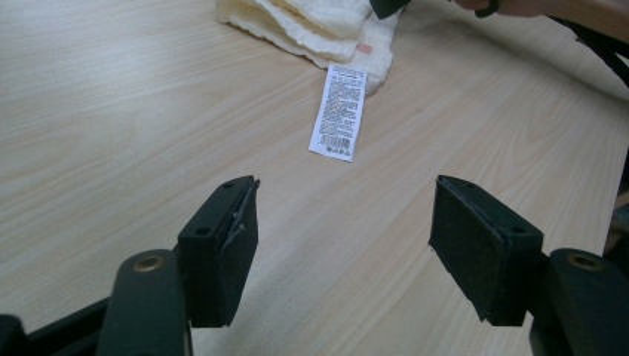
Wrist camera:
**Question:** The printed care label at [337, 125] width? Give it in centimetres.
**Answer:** 2.7 cm.

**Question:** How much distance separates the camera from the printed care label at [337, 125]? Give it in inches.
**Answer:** 8.5 in.

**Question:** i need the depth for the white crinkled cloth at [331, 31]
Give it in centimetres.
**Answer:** 27.8 cm.

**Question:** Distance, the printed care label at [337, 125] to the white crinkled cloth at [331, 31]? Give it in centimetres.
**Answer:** 11.0 cm.

